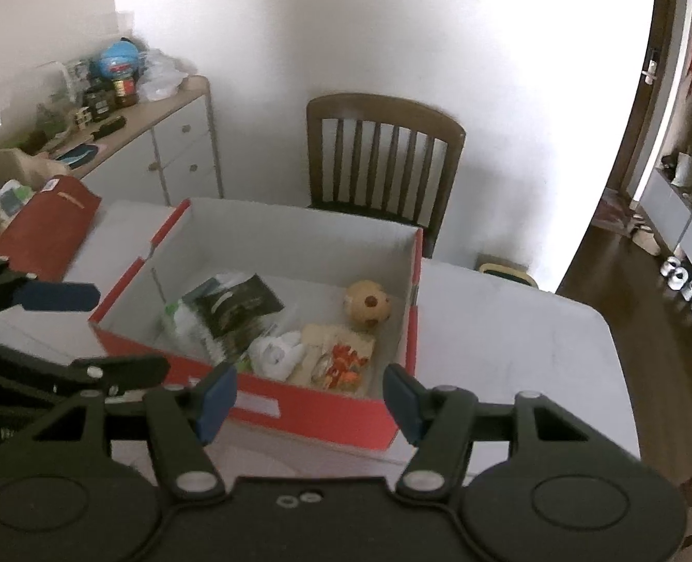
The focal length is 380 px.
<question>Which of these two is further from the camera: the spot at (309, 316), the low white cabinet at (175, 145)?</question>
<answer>I'd go with the low white cabinet at (175, 145).</answer>
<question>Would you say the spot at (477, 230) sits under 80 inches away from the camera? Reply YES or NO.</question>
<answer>YES</answer>
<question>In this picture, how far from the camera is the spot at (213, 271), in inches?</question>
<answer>19 inches, roughly.</answer>
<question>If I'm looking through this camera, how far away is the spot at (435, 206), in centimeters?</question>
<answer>That's 109 centimeters.</answer>
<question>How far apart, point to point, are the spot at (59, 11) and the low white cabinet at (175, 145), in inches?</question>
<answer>Just about 24 inches.</answer>
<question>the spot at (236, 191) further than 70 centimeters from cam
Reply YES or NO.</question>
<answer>YES</answer>
